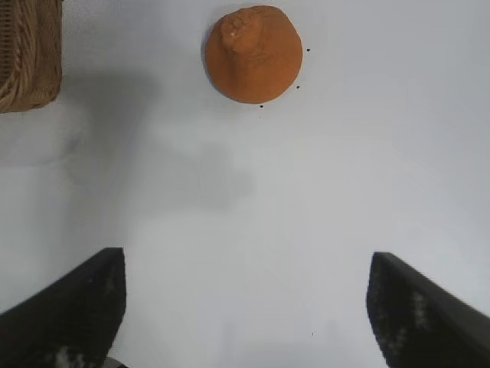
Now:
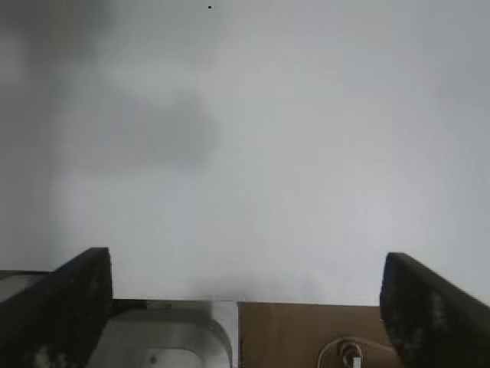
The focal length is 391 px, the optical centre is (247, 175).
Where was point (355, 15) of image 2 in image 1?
[415, 90]
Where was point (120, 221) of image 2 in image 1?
[180, 329]
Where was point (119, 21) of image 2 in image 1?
[154, 120]
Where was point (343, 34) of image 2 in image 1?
[401, 116]
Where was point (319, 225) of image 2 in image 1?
hidden
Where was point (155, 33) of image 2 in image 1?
[192, 131]
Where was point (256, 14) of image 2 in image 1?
[299, 100]
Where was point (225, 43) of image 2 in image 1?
[267, 136]
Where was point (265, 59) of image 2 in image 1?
[312, 151]
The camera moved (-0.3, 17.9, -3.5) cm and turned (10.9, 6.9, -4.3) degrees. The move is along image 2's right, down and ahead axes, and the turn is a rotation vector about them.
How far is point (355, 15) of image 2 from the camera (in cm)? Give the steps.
Match in image 1: (415, 90)
Lens distortion: small
Without the rotation = (415, 90) rotated by (-10.9, -6.9, 4.3) degrees = (362, 178)
Parallax in y = 178 - 15 = 163 px
Pixels from centre = 178 - 175 = 3 px
Depth = (focal length × move down - pixels from centre × move ahead) / parallax = (391 × 17.9 - 3 × (-3.5)) / 163 = (6998.9 - (-10.5)) / 163 = 7009.4 / 163 = 43.0 cm
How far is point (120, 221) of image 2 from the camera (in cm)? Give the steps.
Match in image 1: (180, 329)
Lens distortion: small
Without the rotation = (180, 329) rotated by (-10.9, -6.9, 4.3) degrees = (104, 422)
Parallax in y = 422 - 221 = 201 px
Pixels from centre = 422 - 175 = 247 px
Depth = (focal length × move down - pixels from centre × move ahead) / parallax = (391 × 17.9 - 247 × (-3.5)) / 201 = (6998.9 - (-864.5)) / 201 = 7863.4 / 201 = 39.1 cm
